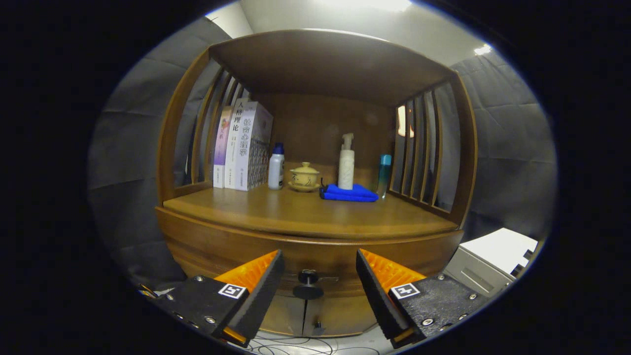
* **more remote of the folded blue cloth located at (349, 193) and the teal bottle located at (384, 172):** teal bottle
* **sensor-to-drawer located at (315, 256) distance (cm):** 17.5
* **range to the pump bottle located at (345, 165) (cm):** 45.0
